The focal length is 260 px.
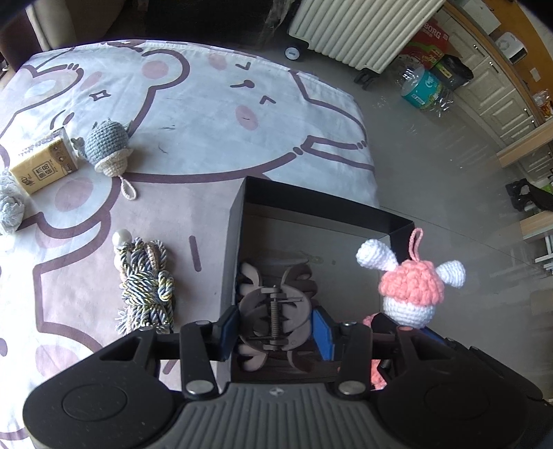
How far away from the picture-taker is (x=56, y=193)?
0.675 feet

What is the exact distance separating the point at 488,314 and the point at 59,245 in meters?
1.141

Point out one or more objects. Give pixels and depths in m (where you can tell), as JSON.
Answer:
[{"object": "open black box", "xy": [235, 221]}, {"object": "yellow tissue pack", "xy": [43, 161]}, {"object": "cartoon-print cloth", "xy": [207, 114], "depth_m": 0.295}, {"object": "grey crochet toy", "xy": [105, 149], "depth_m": 0.198}]

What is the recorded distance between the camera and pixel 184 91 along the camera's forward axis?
29.4 centimetres

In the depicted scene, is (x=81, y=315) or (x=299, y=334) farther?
(x=81, y=315)

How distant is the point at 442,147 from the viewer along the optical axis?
830 millimetres

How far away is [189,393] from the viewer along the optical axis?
0.190 feet

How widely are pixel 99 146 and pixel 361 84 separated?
0.870 meters

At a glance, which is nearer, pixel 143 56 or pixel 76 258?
pixel 76 258

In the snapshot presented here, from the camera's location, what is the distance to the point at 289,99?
0.352m

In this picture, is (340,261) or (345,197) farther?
(345,197)

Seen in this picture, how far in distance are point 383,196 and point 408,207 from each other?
0.094 m

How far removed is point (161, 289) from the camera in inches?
7.51

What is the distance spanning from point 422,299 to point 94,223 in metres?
0.303

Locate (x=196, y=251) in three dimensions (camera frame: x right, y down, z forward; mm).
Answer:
(-77, -1, 245)

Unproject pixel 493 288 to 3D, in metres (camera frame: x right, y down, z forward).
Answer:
(0.849, 0.138, 0.739)

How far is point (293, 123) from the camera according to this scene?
338mm

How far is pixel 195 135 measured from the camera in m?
0.280
